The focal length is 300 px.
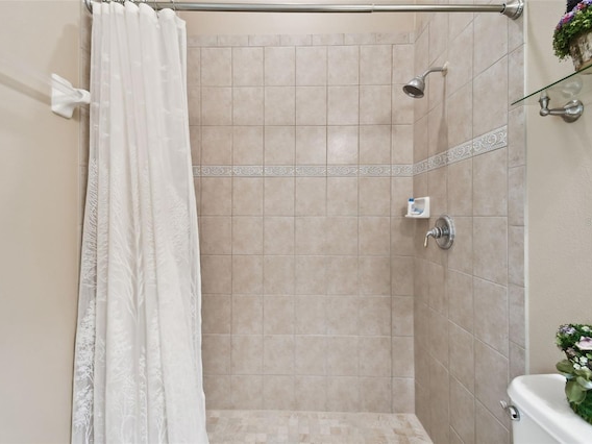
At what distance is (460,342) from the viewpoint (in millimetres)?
1288

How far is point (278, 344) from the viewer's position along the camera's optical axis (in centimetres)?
178

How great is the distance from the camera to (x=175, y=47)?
1008 millimetres

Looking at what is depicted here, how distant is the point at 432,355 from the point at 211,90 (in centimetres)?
194

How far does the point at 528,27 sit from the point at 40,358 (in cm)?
180

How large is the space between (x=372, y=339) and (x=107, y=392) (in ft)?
4.49

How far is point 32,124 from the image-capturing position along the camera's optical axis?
84cm

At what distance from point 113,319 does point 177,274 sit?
0.77 ft

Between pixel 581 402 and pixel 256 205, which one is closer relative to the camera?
pixel 581 402

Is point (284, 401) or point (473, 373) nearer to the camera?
point (473, 373)

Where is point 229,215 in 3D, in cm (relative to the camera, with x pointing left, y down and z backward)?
(40, -4, -177)

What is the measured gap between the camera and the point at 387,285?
1783mm

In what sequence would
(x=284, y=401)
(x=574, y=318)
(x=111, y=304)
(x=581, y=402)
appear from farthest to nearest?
(x=284, y=401), (x=111, y=304), (x=574, y=318), (x=581, y=402)

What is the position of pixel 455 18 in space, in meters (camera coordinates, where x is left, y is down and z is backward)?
(-0.71, -0.90, -1.32)

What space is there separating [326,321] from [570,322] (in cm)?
118

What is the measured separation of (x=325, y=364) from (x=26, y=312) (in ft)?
4.82

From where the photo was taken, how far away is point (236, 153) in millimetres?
1774

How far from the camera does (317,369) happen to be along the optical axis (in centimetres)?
178

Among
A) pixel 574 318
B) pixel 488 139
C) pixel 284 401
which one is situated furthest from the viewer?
pixel 284 401

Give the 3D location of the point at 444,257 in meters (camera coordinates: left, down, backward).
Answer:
(-0.71, 0.17, -1.42)

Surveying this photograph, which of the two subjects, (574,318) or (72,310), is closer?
(574,318)

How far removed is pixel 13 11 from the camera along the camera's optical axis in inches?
30.5

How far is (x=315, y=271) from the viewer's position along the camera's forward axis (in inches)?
70.1
